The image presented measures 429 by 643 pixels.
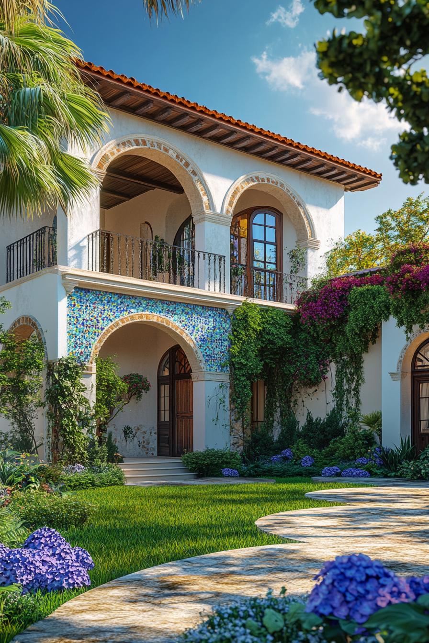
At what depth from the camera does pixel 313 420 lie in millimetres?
14922

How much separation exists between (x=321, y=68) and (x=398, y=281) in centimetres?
1070

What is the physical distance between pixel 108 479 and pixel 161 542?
564 cm

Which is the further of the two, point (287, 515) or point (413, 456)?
point (413, 456)

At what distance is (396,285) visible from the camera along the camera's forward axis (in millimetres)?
12547

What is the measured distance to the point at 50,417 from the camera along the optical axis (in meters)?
11.6

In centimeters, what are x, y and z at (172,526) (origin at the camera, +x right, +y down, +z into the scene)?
(-41, 199, 633)

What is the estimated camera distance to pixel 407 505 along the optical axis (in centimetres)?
773

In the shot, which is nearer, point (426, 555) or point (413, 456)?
point (426, 555)

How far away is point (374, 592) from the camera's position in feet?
7.05

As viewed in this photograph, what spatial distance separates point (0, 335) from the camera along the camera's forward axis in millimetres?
11172

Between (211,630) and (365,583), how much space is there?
719 millimetres

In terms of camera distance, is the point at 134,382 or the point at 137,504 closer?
the point at 137,504

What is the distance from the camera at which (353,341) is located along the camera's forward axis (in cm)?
1392

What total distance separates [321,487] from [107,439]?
4.92 m

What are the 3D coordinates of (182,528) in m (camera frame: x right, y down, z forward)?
(-0.31, 1.97, 6.20)

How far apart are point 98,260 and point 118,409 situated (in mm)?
3716

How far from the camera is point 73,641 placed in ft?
9.61

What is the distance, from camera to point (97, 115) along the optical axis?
28.4 ft

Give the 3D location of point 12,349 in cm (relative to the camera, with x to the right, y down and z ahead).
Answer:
(-352, 49, 1135)

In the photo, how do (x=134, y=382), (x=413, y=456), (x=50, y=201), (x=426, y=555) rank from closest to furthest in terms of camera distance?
(x=426, y=555) → (x=50, y=201) → (x=413, y=456) → (x=134, y=382)

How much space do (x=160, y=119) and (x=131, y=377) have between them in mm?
5975

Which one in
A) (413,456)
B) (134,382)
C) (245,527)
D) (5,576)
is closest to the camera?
(5,576)
